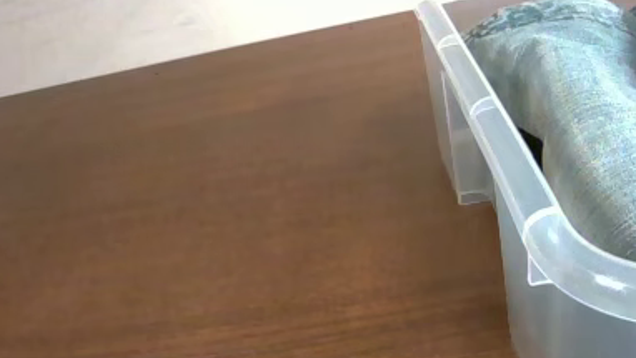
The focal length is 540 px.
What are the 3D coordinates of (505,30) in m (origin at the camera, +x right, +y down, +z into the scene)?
(0.098, -0.077, 0.293)

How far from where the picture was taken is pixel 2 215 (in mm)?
440

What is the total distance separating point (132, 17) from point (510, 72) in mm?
452

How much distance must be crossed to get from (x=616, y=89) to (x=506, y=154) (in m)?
0.099

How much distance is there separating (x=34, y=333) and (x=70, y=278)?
1.77 inches

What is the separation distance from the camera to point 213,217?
1.253 ft

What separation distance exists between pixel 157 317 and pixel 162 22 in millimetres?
383

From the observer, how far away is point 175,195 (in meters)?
0.414

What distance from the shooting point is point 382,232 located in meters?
0.338

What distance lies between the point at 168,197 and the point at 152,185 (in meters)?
0.026

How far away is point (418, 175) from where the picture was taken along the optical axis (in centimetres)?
37.4

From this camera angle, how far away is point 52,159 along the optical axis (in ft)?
1.641

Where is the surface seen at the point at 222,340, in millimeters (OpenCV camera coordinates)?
(-53, 90, 294)

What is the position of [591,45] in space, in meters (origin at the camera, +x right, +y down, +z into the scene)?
(0.128, -0.062, 0.261)

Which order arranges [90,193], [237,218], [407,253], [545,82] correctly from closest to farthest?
[545,82], [407,253], [237,218], [90,193]

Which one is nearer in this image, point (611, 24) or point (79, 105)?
point (611, 24)

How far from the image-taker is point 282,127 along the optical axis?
0.460 m

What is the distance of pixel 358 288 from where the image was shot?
304 millimetres

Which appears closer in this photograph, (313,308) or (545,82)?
(545,82)

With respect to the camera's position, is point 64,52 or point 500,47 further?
point 64,52

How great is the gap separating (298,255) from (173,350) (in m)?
0.093

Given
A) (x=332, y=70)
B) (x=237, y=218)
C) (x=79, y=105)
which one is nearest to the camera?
(x=237, y=218)

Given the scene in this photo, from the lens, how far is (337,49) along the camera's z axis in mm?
557
